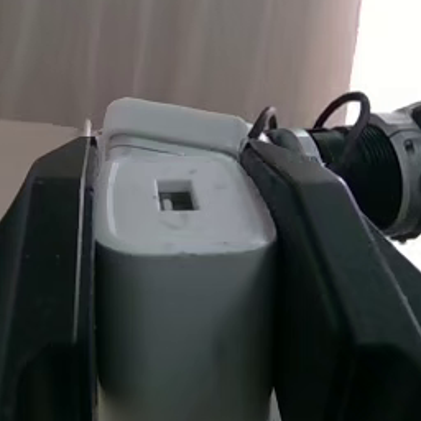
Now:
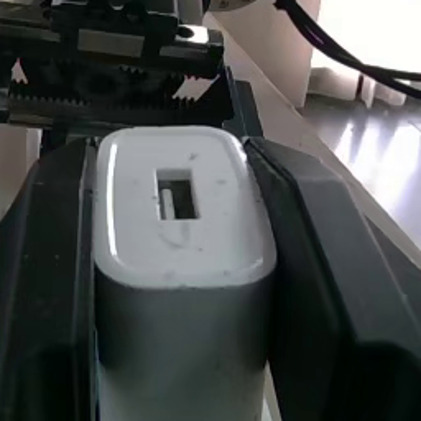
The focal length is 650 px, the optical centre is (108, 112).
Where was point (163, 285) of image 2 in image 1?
moved
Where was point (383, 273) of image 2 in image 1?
on the gripper
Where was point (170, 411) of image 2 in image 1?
on the gripper
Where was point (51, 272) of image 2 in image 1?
on the gripper
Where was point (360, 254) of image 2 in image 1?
on the gripper
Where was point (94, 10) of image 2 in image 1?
hidden
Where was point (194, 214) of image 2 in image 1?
on the gripper
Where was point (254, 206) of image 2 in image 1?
on the gripper
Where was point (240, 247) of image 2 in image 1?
on the gripper
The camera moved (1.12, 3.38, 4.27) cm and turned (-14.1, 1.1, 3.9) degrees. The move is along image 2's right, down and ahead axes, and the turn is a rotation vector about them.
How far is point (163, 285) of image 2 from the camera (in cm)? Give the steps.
Same point in image 1: it moved, so can't triangulate
Depth ~ 7.1 cm
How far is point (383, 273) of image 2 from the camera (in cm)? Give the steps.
Same point in image 1: it moves with the camera, so can't triangulate
Depth ~ 6.5 cm
